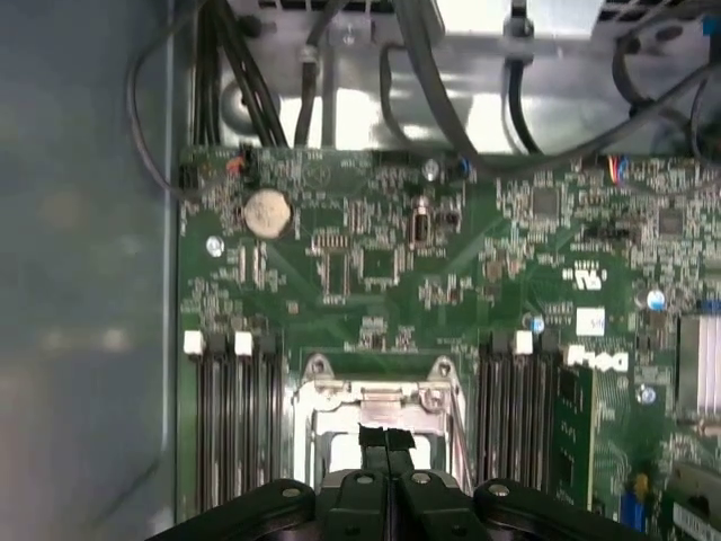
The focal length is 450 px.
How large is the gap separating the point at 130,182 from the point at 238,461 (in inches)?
4.98

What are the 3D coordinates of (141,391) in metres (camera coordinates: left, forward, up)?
(0.084, 0.172, -0.044)

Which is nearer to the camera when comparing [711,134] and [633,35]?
[633,35]

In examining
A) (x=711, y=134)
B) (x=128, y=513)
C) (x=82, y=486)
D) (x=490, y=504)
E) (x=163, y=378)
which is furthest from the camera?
(x=711, y=134)

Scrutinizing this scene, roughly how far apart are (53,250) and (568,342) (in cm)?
20.0

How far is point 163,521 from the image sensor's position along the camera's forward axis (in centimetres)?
19.4

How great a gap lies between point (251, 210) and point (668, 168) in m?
0.190

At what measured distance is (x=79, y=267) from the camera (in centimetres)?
13.1

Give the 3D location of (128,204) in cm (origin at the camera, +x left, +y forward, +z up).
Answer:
(8.3, 15.9, 2.6)

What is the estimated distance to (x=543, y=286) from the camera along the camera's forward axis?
20.2 centimetres

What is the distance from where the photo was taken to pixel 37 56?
4.33 inches

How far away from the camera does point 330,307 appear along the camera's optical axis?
20.1cm

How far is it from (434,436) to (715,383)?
12.4cm

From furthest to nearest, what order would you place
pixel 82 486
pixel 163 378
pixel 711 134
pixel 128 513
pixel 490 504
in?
1. pixel 711 134
2. pixel 163 378
3. pixel 128 513
4. pixel 82 486
5. pixel 490 504

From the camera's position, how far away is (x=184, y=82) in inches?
8.01

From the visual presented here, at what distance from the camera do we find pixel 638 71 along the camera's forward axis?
21.6 cm

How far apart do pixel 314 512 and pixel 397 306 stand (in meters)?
0.109

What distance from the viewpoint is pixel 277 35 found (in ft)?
0.702

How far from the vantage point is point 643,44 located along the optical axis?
216 millimetres

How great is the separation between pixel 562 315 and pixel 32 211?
0.658 ft

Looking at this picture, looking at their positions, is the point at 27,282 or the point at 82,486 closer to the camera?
the point at 27,282

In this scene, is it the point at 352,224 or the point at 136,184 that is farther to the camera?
the point at 352,224

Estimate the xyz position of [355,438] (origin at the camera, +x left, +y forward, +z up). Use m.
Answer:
(0.001, 0.194, -0.070)
